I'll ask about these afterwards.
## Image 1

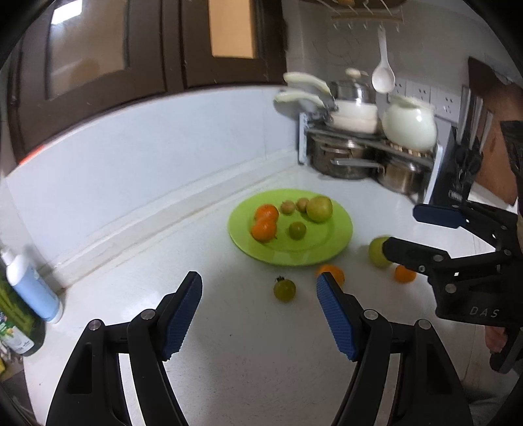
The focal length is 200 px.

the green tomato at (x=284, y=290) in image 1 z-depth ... 229 millimetres
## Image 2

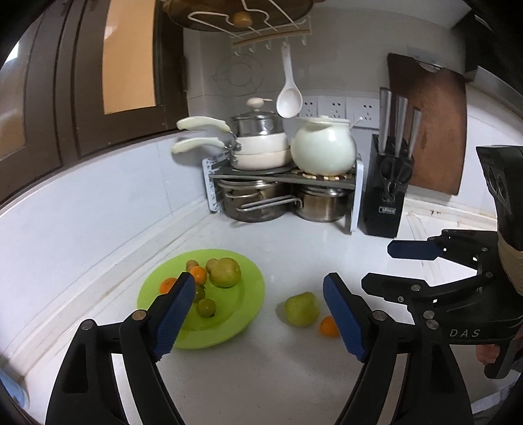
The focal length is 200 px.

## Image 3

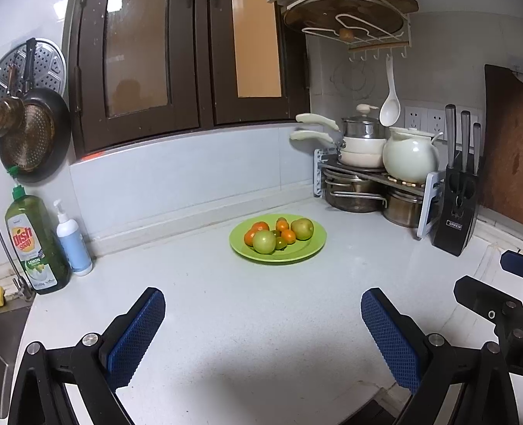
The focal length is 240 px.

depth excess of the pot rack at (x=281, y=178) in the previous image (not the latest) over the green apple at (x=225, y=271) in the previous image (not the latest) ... 135 millimetres
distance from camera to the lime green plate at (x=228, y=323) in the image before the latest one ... 250 millimetres
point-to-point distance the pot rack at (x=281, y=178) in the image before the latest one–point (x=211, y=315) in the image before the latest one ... 315 millimetres
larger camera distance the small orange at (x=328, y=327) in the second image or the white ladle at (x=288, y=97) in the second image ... the white ladle
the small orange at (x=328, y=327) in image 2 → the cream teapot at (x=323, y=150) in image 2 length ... 319 millimetres
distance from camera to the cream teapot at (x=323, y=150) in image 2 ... 372 millimetres
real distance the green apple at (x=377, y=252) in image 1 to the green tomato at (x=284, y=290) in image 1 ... 147 millimetres
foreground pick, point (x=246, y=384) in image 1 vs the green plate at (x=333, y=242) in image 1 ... point (x=246, y=384) in image 1
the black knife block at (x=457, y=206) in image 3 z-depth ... 393 millimetres
